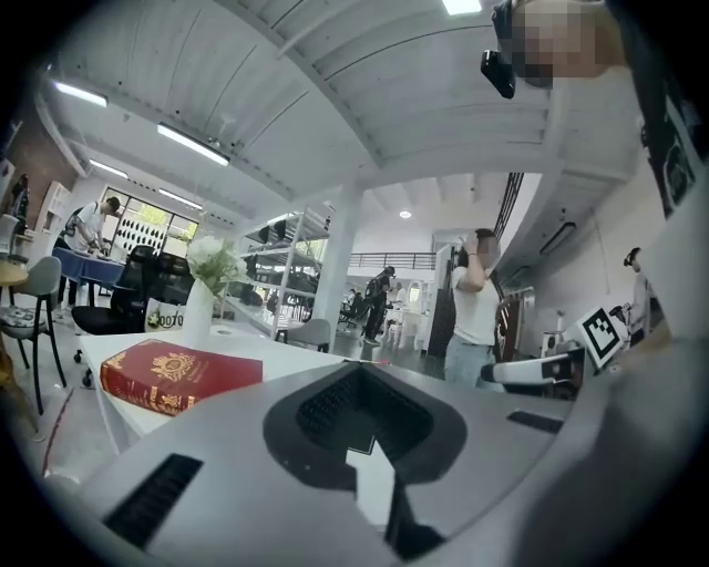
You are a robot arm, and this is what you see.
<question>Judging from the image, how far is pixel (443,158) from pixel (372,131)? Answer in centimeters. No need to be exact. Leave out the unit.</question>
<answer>88</answer>
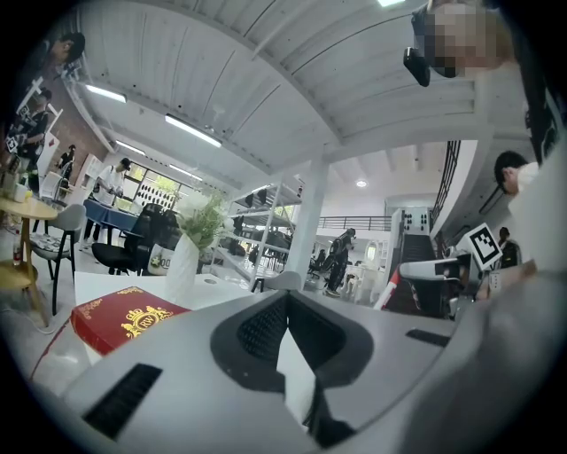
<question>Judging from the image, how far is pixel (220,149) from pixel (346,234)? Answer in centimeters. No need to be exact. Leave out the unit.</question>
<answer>366</answer>
